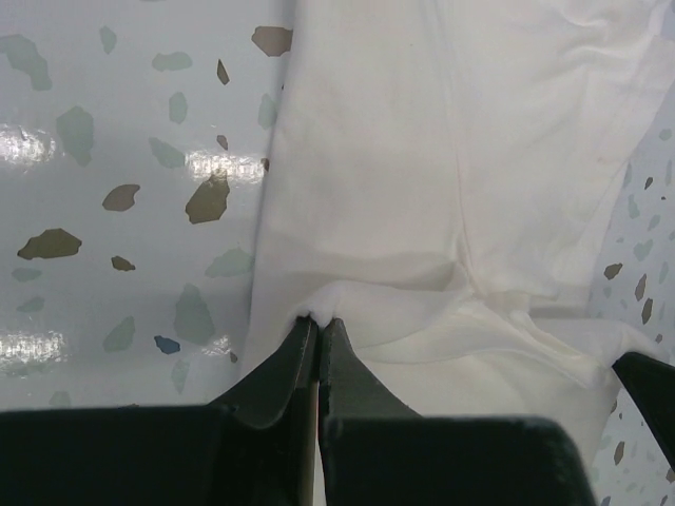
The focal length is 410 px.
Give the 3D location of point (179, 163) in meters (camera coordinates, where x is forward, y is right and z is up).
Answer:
(0.161, -0.065, 0.036)

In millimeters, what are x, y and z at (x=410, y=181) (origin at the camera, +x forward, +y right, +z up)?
(195, 31, 35)

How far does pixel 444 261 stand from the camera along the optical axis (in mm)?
209

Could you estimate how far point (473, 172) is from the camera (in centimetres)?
20.8

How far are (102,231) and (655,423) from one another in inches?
10.77

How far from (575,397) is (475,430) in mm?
271

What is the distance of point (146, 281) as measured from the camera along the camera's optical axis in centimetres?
16.3

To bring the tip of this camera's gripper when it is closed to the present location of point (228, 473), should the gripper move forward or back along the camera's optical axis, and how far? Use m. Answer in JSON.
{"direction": "back", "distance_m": 0.111}

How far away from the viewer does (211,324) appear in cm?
17.6

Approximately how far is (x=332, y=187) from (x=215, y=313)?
7.5cm

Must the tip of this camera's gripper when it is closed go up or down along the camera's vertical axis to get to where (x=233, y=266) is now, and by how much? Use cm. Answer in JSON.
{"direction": "up", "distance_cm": 2.0}

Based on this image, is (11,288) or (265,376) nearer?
(265,376)

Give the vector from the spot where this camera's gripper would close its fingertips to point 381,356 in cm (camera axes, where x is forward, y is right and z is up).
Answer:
(4.3, 2.5, -2.2)

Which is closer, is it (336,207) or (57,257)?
(57,257)

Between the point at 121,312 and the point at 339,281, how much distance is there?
9.0 cm

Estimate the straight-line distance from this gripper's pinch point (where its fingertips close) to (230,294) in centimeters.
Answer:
5.1

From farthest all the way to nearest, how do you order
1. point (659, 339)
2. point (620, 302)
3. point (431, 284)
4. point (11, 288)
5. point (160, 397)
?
point (659, 339) → point (620, 302) → point (431, 284) → point (160, 397) → point (11, 288)

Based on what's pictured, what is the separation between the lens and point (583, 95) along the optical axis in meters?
0.234

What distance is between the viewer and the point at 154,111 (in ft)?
0.505

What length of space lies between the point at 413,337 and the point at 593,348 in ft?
0.369

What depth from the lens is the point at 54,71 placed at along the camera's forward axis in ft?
0.457

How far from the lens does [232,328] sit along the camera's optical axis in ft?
0.591

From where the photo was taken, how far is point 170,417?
0.033m

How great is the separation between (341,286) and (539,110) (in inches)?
5.76

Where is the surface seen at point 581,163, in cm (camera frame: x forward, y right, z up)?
(24.2, 14.1, 5.5)

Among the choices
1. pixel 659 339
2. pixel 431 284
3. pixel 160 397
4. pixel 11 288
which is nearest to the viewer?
pixel 11 288

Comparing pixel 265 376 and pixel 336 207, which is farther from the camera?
pixel 336 207
